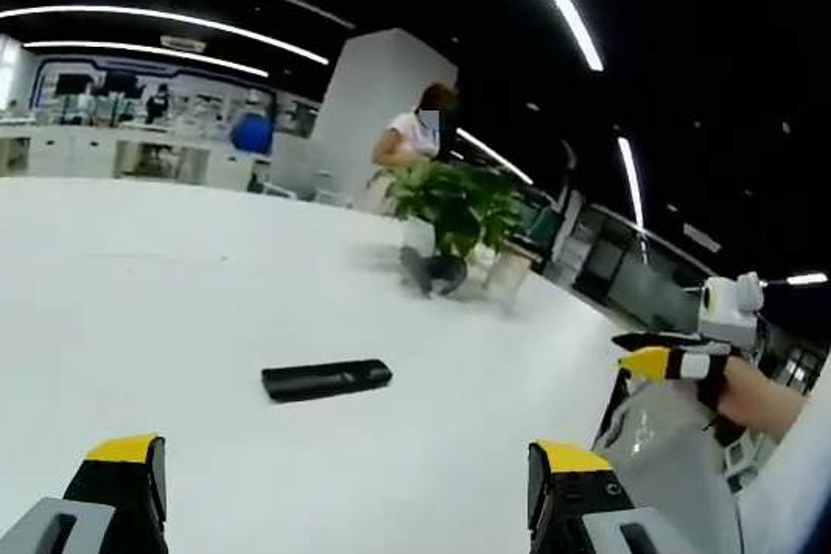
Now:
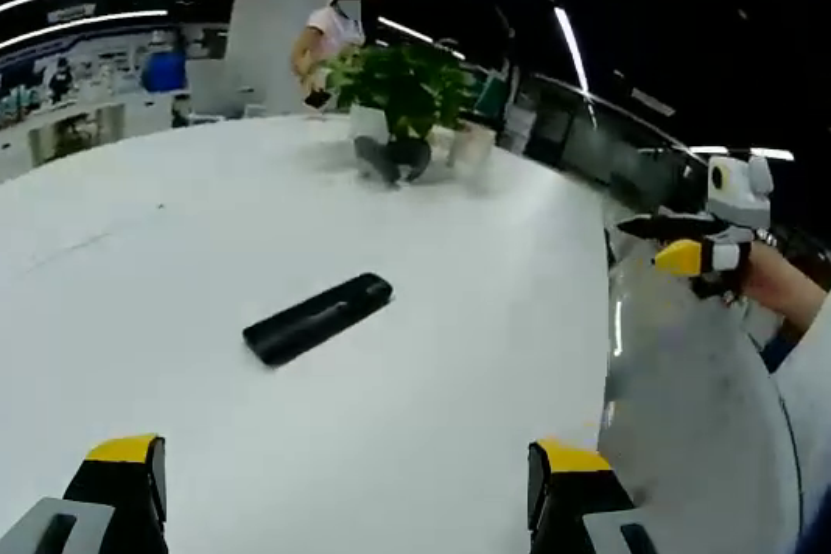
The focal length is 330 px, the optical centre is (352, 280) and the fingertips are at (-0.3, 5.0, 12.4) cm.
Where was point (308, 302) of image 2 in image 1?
[320, 366]
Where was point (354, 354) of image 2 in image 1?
[344, 415]
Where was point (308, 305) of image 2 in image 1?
[319, 368]
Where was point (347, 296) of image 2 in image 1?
[353, 371]
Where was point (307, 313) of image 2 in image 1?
[316, 374]
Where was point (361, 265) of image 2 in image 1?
[373, 351]
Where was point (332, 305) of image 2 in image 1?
[338, 374]
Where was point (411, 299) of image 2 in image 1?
[408, 387]
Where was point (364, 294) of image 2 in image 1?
[368, 374]
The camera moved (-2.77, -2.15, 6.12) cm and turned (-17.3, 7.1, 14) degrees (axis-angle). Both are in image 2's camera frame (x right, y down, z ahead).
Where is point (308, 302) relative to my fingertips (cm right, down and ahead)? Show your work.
Match in image 1: (320, 366)
Lens distortion: too large to triangulate
Estimated depth: about 29.5 cm
Right of the camera = (x - centre x) * depth / focal length = (308 - 352) * 29.5 / 330 = -3.9 cm
Down from the camera = (y - centre y) * depth / focal length = (302 - 280) * 29.5 / 330 = 2.0 cm
Offset = (right, down, depth) - fingertips = (-3.9, 2.0, 29.5) - (-0.3, 5.0, 12.4) = (-3.6, -3.0, 17.1) cm
Is that point where the fingertips would close? no
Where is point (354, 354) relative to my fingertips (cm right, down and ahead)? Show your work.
Match in image 1: (344, 415)
Lens distortion: too large to triangulate
Estimated depth: about 27.1 cm
Right of the camera = (x - centre x) * depth / focal length = (354 - 352) * 27.1 / 330 = 0.2 cm
Down from the camera = (y - centre y) * depth / focal length = (354 - 280) * 27.1 / 330 = 6.1 cm
Offset = (right, down, depth) - fingertips = (0.2, 6.1, 27.1) - (-0.3, 5.0, 12.4) = (0.5, 1.1, 14.7) cm
Is that point where the fingertips would close? no
